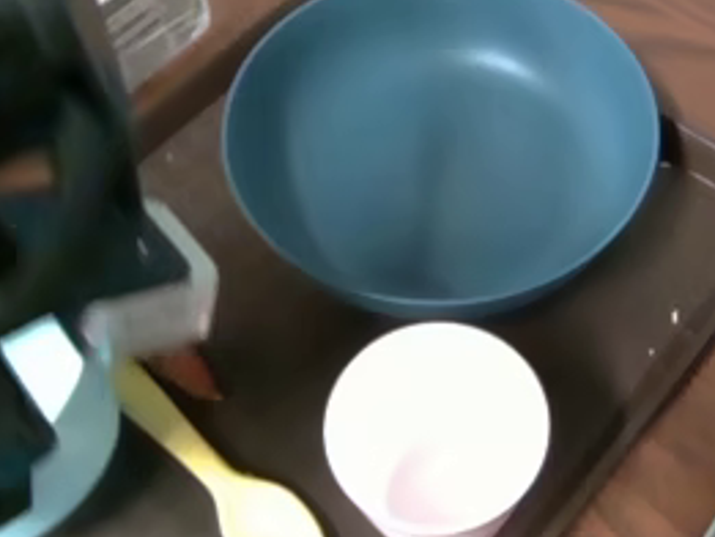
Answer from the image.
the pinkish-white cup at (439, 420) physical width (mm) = 76
